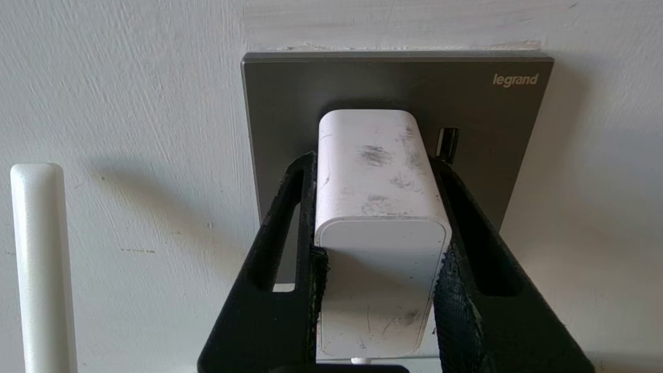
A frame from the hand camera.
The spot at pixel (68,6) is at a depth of 11.0 cm.
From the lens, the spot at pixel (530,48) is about 12.0 cm away.
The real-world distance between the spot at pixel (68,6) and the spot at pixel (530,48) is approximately 12.9 cm.
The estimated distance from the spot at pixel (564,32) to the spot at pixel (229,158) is 10.8 cm.
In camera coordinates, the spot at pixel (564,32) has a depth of 11.8 cm.
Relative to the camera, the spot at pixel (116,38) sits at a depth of 11.5 cm.
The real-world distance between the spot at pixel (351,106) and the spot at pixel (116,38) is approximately 6.8 cm.
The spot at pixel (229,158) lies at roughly 13.7 cm from the camera.
